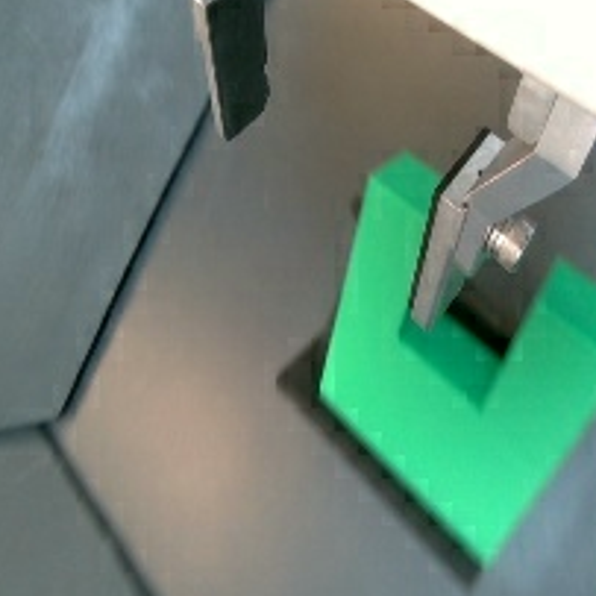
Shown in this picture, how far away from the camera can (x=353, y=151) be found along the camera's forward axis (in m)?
0.287

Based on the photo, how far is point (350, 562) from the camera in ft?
0.848

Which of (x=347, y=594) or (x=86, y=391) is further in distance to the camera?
(x=86, y=391)

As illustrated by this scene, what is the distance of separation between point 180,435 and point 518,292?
221 millimetres

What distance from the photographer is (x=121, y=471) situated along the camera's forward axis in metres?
0.326

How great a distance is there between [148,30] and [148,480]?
0.231m

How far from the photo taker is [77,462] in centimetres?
34.3

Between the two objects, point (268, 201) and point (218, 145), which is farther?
point (218, 145)

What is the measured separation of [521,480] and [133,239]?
273 mm

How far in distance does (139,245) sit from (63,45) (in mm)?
111

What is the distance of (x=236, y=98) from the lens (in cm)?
15.8

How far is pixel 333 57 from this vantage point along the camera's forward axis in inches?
11.82

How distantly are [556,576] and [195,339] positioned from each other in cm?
23.2

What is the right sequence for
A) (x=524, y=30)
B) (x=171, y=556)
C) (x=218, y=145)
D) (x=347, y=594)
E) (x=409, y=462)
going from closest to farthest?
(x=524, y=30)
(x=409, y=462)
(x=347, y=594)
(x=171, y=556)
(x=218, y=145)

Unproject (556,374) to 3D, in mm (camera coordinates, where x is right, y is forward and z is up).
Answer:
(89, 156, -20)

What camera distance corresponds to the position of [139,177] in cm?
32.6

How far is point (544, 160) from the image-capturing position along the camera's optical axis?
84mm

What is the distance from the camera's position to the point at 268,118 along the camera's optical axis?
31.3 cm

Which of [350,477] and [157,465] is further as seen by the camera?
[157,465]

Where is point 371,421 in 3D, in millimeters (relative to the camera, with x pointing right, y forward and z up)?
(36, 225, -45)

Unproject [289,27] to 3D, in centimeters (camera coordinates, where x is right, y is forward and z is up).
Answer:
(-0.6, 31.6, 14.1)

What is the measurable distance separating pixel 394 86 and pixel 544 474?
18.8 centimetres

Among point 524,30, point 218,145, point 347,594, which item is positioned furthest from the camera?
point 218,145
